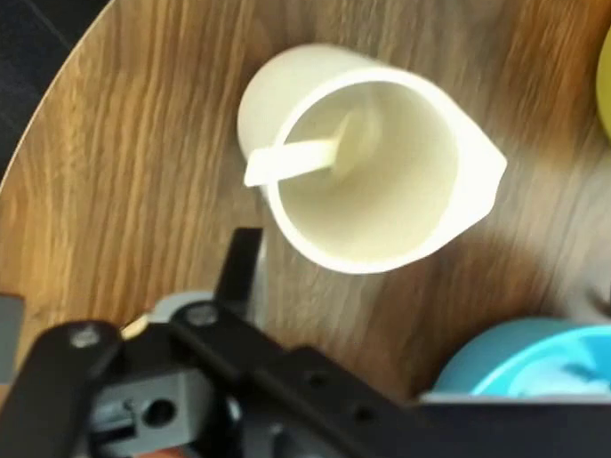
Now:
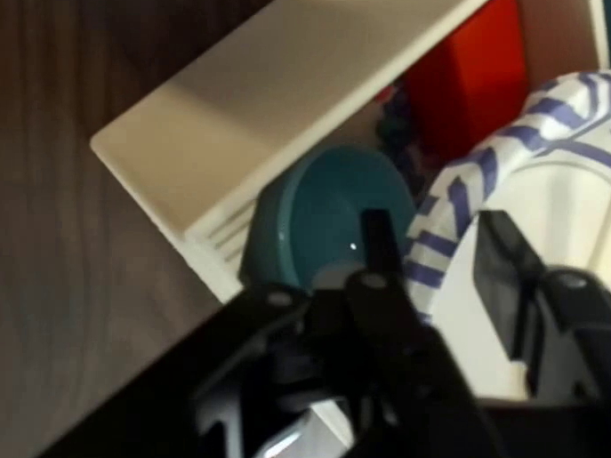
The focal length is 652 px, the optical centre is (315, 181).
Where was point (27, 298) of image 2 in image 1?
out of view
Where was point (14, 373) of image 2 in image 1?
out of view
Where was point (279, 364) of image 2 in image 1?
on the gripper
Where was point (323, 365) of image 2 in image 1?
on the gripper
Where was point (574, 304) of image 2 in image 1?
on the gripper
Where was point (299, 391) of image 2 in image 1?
on the gripper
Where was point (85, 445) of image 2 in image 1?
on the gripper
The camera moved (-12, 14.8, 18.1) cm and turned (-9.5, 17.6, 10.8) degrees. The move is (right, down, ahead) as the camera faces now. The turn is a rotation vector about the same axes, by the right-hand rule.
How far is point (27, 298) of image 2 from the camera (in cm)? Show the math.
In image 1: out of view, so can't triangulate
Depth ≈ 18.2 cm
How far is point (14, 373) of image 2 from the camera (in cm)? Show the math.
In image 1: out of view, so can't triangulate
Depth ≈ 18.8 cm
